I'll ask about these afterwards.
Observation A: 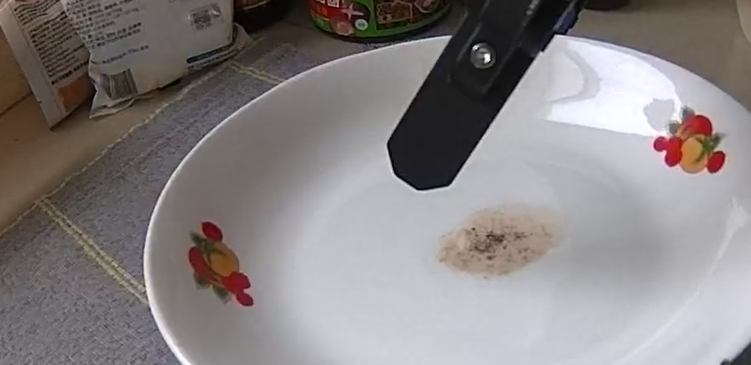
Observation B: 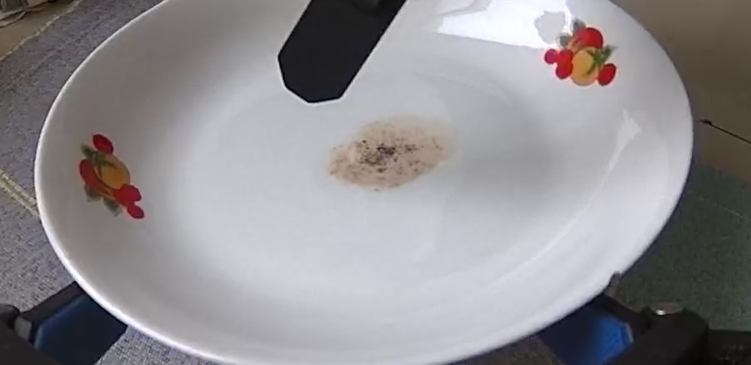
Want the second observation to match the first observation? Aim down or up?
Up
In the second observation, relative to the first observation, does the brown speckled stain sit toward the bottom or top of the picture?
Top
